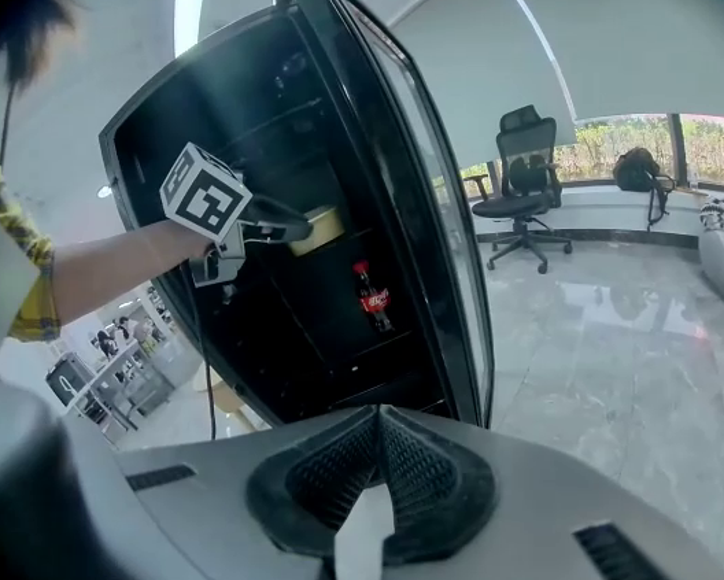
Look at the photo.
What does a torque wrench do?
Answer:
It tightens a nut or bolt to a chosen torque.
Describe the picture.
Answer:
A person's arm with a marker-covered gripper reaches into an open black cabinet holding a cola bottle, in a bright room with an office chair.
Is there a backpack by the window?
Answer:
Yes, a dark one.
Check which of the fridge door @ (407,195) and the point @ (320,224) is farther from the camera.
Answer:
the point @ (320,224)
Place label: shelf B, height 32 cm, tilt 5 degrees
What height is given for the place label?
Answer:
The height given is 32 cm.
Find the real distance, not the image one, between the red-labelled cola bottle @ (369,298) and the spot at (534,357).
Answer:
740 mm
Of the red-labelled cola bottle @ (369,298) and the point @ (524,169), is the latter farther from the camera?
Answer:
yes
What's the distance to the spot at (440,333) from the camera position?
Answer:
273 mm
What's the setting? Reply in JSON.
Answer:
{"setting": "indoor room with a shiny tiled floor"}
